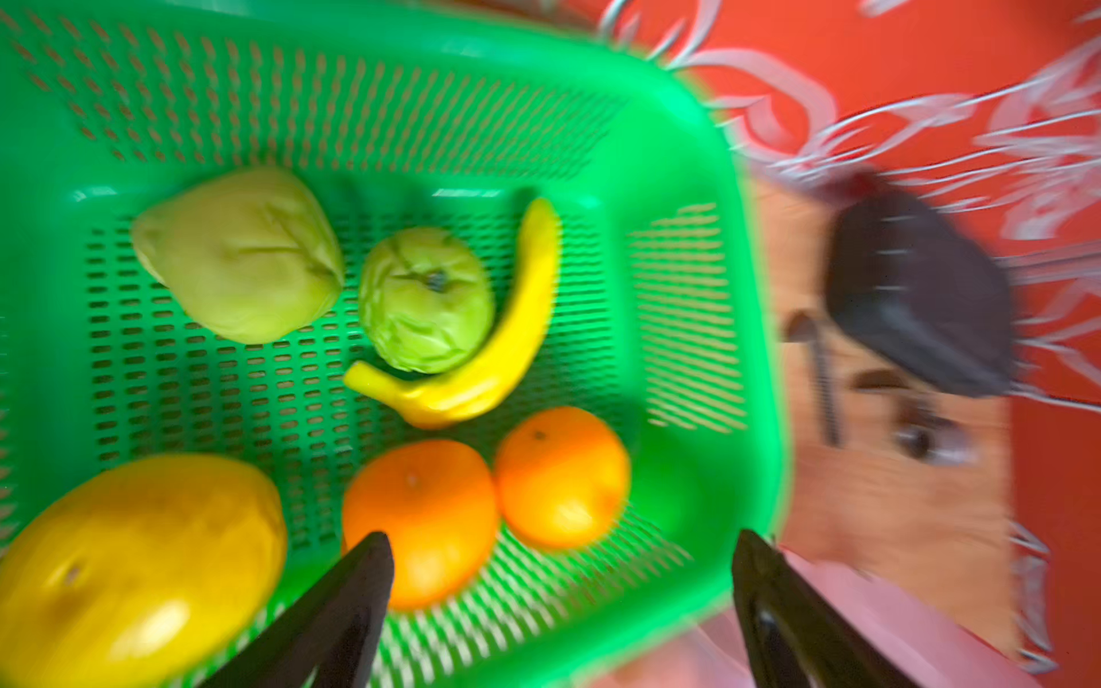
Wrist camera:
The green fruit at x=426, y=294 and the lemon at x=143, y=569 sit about 12.7 cm from each other.
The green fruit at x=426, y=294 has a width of 6.2 cm.
